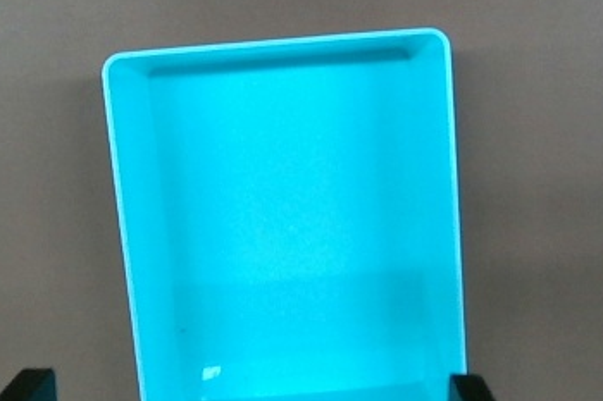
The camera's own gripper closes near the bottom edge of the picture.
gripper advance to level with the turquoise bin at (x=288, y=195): 40 cm
